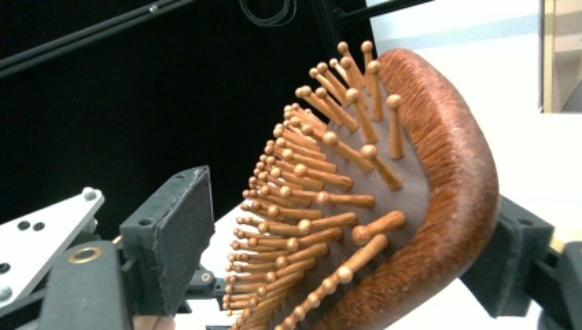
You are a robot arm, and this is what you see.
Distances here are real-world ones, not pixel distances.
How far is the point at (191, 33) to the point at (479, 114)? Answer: 1.083 meters
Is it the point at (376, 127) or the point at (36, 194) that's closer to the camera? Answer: the point at (376, 127)
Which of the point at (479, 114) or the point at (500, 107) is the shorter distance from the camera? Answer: the point at (479, 114)
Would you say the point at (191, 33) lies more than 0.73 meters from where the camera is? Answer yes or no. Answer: yes
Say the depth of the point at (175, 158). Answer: 1.235 meters
